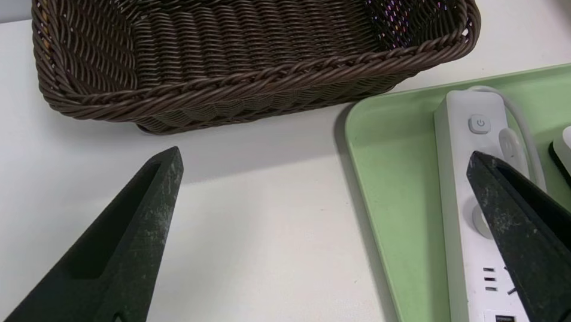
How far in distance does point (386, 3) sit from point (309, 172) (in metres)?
0.177

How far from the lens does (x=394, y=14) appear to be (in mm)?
350

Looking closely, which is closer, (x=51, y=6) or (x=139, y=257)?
(x=139, y=257)

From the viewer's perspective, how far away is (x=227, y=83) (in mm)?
247

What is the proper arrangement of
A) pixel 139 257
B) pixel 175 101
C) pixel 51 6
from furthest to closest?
1. pixel 51 6
2. pixel 175 101
3. pixel 139 257

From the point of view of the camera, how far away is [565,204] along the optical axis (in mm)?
306

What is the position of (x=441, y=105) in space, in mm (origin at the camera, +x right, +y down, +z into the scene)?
(132, -46, 325)

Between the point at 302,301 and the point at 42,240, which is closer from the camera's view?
the point at 302,301

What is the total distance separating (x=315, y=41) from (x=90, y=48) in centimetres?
19.4

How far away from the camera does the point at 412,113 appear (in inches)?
13.67

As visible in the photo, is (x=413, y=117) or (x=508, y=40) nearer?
(x=413, y=117)

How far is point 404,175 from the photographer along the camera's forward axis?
322 mm

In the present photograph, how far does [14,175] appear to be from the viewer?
0.329 m

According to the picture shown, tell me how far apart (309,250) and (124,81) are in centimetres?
21.0

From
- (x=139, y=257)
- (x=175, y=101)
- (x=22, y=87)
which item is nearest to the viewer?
(x=139, y=257)

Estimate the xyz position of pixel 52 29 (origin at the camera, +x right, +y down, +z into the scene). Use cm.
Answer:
(-15.5, -8.7, 26.1)

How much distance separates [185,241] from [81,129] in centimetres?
14.5

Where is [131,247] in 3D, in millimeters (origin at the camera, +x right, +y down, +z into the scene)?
(-33, 19, 83)

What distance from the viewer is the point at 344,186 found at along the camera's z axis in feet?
1.055

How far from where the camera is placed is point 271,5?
39.3 cm

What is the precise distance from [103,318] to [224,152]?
0.270 m

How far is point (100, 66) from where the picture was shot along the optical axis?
0.304 m

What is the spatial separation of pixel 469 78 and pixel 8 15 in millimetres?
466
